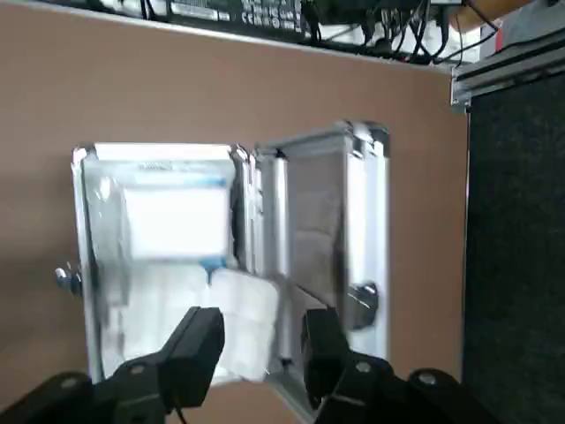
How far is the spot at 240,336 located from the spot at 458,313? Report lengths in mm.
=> 504 mm.
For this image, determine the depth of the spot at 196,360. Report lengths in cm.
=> 10.5 cm.
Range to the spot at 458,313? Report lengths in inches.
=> 26.5 in.
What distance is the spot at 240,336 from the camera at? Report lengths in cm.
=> 36.2 cm.
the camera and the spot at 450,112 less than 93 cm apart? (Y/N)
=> Y.
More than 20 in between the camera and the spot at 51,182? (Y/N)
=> N.
